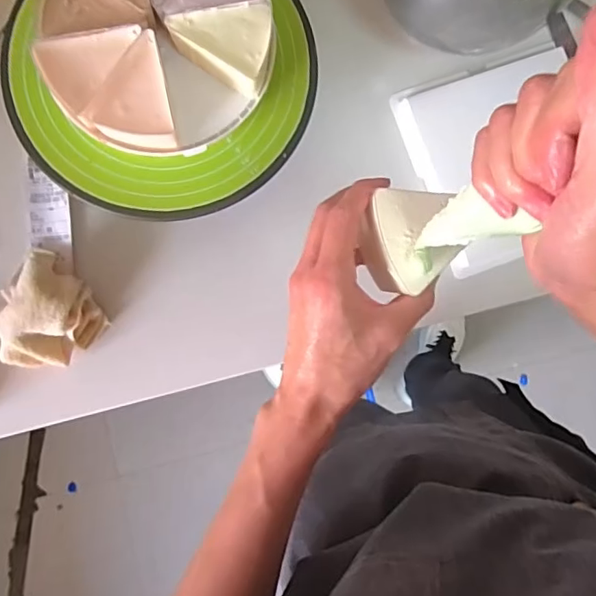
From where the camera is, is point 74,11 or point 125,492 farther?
point 125,492

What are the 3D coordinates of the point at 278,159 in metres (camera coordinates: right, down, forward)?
(-0.018, -0.133, 0.488)

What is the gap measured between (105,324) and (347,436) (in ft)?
0.972

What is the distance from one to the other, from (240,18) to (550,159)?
322 millimetres

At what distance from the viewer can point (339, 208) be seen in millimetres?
328

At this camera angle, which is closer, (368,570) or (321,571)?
(368,570)

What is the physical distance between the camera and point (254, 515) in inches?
12.80

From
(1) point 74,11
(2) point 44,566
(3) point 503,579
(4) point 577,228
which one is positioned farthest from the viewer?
(2) point 44,566

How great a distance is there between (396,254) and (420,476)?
0.577ft

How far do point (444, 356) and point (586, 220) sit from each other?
1.193 meters

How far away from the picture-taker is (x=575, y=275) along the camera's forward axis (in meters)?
0.222

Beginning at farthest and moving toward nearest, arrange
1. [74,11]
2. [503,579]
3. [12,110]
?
[12,110]
[74,11]
[503,579]

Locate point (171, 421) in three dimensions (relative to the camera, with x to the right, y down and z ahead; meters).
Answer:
(-0.322, 0.308, 1.355)

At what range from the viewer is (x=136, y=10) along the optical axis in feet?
1.373

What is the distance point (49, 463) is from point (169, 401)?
0.339m

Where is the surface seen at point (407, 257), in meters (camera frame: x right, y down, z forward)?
(0.069, -0.027, 0.330)

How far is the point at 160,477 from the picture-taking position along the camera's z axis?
1.381 m

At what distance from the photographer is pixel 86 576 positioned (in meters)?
1.378

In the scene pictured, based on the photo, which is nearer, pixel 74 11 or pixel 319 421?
pixel 319 421

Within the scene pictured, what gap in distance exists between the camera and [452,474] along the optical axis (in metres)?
0.392

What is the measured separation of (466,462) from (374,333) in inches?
5.61

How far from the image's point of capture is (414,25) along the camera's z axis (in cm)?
53.1

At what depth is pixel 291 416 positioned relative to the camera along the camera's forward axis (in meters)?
0.338
